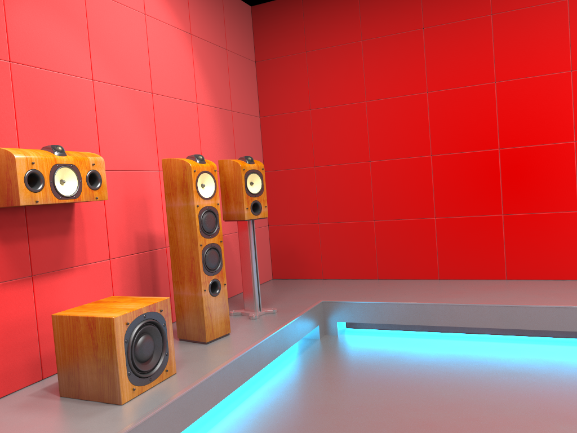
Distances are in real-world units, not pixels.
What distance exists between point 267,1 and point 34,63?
2582mm

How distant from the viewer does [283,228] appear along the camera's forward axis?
457cm

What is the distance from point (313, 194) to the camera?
4424 millimetres

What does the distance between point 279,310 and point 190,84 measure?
5.67 feet

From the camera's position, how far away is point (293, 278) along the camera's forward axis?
4.56 meters

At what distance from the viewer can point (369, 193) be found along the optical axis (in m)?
4.21

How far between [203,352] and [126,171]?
1.16 metres

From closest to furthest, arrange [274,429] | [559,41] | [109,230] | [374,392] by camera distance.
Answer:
[274,429]
[374,392]
[109,230]
[559,41]

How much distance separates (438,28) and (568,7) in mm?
883

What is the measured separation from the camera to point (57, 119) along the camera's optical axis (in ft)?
8.31

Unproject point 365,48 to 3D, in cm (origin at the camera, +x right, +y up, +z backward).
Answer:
(64, 139, -413)

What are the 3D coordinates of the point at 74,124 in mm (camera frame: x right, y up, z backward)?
(-1128, 482, -2628)

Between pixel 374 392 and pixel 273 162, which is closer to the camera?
pixel 374 392

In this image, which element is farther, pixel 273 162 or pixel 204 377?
pixel 273 162

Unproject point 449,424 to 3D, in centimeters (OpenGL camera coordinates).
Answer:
(70, -90, -216)

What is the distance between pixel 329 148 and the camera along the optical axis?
4329 mm

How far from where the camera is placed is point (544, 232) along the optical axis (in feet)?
12.1

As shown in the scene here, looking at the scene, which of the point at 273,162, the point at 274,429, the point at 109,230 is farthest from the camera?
the point at 273,162

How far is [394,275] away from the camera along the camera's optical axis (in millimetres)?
4180

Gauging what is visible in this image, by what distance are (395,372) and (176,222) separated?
1.48 metres

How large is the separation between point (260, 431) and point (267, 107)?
3021 millimetres

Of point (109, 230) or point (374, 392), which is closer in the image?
point (374, 392)

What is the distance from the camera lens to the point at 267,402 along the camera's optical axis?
253 centimetres
